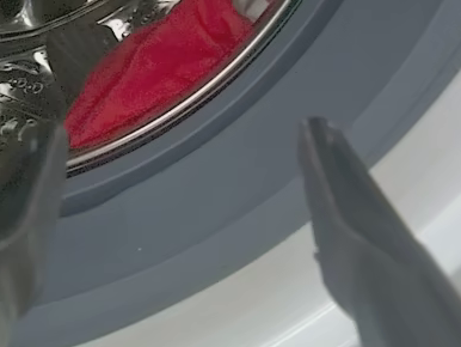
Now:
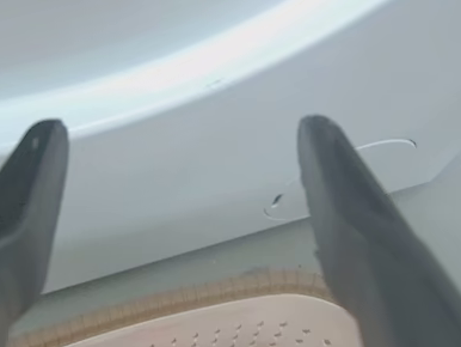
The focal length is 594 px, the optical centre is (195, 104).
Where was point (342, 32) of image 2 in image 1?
hidden
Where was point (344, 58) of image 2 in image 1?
hidden
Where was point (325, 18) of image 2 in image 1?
hidden
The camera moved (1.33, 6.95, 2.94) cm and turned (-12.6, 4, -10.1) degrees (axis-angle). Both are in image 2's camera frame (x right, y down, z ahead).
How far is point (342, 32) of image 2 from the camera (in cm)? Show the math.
Same point in image 1: hidden, so can't triangulate
Estimated depth ≈ 26.9 cm
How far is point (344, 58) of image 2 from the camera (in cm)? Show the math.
Same point in image 1: hidden, so can't triangulate
Estimated depth ≈ 28.5 cm
